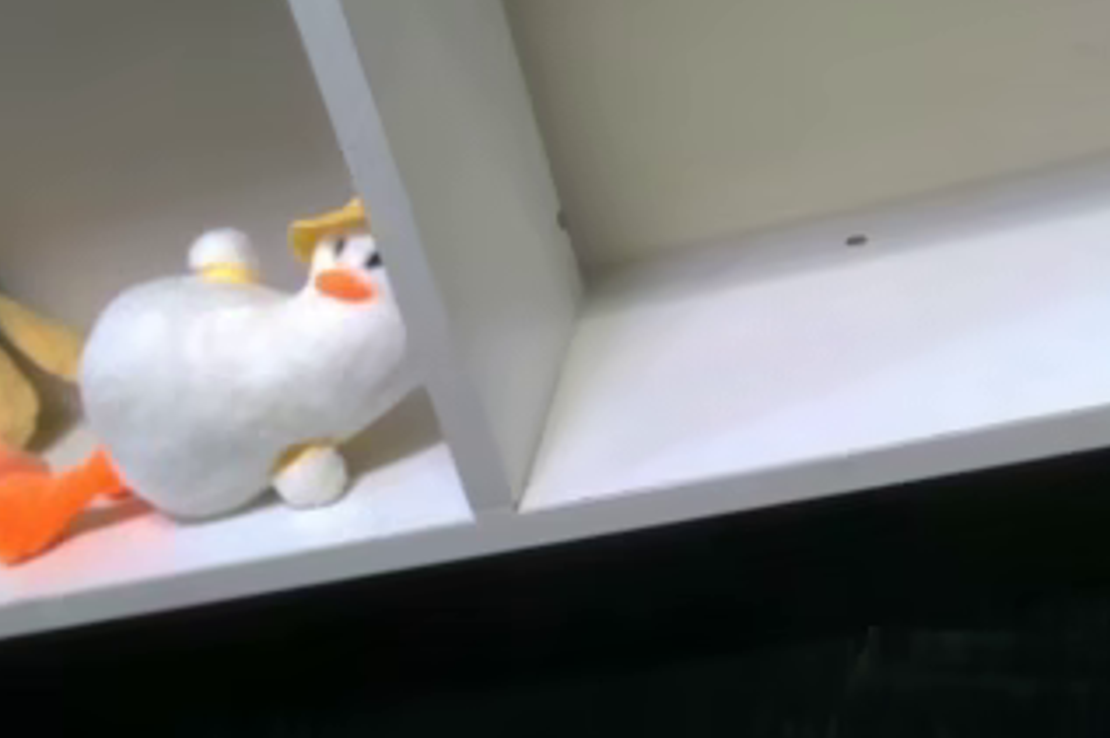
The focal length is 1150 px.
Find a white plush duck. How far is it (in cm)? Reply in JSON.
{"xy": [239, 375], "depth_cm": 34.0}
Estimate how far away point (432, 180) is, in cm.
30.6
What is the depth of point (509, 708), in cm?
39.2
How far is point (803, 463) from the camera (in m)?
0.306
